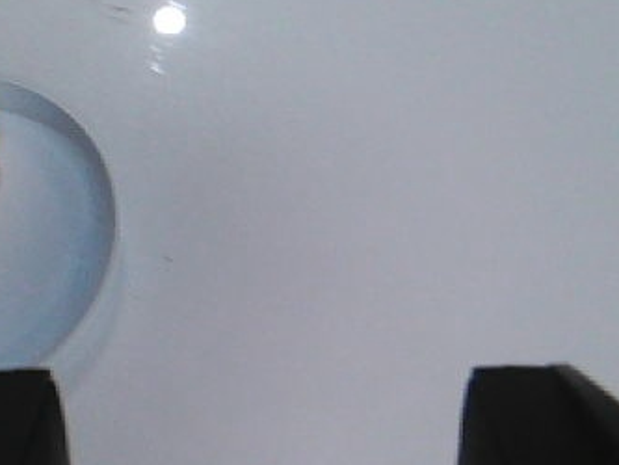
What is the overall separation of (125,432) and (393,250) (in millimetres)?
172

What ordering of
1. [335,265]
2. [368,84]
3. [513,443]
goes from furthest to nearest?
[368,84] > [335,265] > [513,443]

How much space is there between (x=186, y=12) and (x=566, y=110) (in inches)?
9.00

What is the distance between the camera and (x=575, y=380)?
0.11 metres

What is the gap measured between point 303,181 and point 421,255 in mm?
76

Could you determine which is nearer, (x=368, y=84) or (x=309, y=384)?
(x=309, y=384)

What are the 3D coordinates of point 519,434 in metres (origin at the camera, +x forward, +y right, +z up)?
(0.102, 0.022, -0.021)

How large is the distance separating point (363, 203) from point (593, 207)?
0.13m

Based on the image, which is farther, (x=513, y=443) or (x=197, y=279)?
(x=197, y=279)

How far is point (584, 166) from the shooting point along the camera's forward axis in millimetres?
535

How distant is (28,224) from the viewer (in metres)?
0.48

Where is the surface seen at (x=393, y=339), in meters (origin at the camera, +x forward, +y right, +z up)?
(0.493, 0.044, -0.056)

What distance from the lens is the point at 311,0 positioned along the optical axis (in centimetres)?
54.4

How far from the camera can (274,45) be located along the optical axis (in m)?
0.53

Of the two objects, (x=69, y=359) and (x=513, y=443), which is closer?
(x=513, y=443)

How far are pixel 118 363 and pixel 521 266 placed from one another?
8.82 inches

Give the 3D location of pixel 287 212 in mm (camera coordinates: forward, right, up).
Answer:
(505, -12, 11)

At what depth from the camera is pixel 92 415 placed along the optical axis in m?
0.46

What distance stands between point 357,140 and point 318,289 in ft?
0.29

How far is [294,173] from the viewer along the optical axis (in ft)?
1.68

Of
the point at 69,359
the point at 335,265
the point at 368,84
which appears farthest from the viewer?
the point at 368,84

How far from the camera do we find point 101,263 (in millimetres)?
483

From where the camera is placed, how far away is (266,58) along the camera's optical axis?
0.53 m
